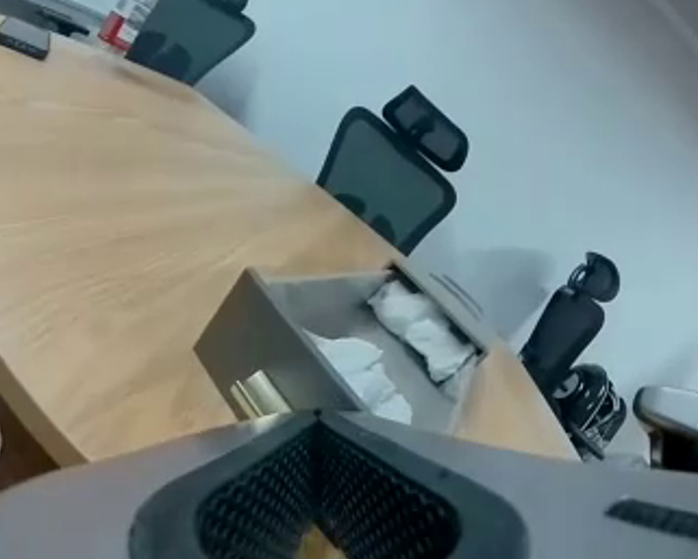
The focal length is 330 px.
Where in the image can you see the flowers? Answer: I can't see the flowers here.
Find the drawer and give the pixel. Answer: (283, 344)
